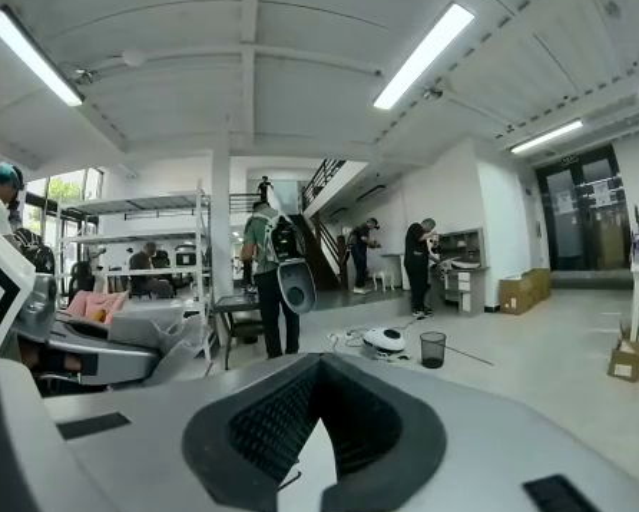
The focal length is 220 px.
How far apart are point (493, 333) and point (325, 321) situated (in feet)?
7.09

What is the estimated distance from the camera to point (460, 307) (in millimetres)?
2911

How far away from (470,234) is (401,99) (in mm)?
2220

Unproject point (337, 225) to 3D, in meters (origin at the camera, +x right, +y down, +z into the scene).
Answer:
(0.577, -0.971, 6.925)

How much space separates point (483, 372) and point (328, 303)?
251.9 cm

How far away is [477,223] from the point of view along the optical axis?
2.88 meters

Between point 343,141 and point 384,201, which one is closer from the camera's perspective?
point 343,141

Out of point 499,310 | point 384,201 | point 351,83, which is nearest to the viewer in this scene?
point 351,83

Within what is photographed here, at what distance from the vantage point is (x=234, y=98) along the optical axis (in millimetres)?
2108

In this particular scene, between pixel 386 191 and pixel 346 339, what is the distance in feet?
12.57

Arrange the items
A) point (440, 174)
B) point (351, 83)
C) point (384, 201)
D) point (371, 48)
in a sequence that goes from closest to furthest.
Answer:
point (371, 48) < point (351, 83) < point (440, 174) < point (384, 201)

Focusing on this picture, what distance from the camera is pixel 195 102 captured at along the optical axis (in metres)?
2.05

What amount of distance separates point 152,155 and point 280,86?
218.0 centimetres

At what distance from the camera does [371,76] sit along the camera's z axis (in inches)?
73.77

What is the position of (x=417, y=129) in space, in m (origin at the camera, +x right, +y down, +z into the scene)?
(1.474, -1.888, 2.811)

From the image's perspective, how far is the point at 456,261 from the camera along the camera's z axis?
9.710ft

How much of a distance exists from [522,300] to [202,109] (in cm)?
490.4

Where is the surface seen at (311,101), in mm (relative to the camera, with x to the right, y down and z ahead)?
(-99, -1857, 2270)

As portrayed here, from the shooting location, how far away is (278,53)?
1502 mm

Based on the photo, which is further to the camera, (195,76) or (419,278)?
(419,278)

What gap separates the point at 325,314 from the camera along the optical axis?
3.10 m

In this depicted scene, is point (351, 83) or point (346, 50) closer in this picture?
point (346, 50)

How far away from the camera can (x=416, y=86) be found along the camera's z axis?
1.99m
